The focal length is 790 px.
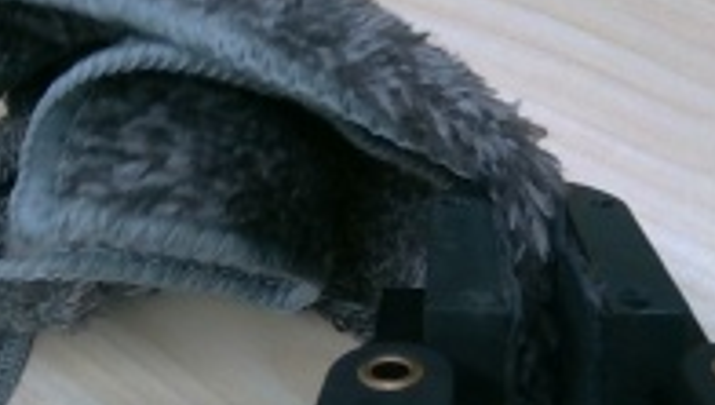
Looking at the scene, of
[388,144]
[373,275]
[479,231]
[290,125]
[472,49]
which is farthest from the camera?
[472,49]

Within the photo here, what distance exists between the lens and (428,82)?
110 millimetres

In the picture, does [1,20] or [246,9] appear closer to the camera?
[246,9]

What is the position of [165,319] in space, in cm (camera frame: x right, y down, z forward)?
(-4.7, 2.9, 20.3)

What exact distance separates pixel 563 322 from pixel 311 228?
71mm

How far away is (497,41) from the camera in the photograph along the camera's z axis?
0.751 ft

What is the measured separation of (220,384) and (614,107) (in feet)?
0.410

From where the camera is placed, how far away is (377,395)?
6.9 centimetres

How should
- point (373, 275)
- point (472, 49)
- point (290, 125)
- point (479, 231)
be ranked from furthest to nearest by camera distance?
point (472, 49) → point (373, 275) → point (290, 125) → point (479, 231)

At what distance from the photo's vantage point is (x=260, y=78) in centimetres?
10.9

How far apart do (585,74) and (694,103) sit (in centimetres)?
3.1

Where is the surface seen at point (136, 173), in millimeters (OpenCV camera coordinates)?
(-35, -5, 132)

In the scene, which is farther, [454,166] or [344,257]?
[344,257]

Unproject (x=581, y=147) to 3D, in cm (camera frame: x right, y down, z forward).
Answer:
(6.0, -1.5, 20.7)

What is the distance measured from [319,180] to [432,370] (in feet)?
0.264

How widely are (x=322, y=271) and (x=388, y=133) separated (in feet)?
0.186

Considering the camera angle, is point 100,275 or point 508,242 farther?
point 100,275

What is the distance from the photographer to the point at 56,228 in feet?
0.450

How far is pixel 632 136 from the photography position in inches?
8.10

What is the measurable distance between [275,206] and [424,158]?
39 millimetres

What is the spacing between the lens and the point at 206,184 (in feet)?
0.443

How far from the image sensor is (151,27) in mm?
114

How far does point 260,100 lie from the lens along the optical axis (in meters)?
0.136
